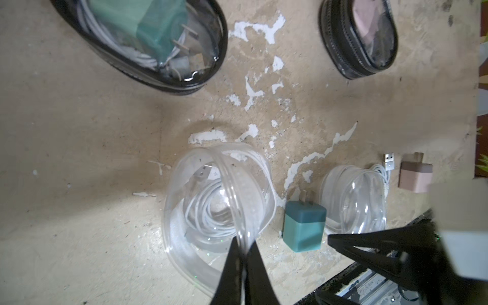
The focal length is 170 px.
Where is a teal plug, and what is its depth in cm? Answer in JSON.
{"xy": [304, 215], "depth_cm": 18.3}
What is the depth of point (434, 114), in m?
0.322
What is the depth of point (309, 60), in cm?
20.2
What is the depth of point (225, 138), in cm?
17.0
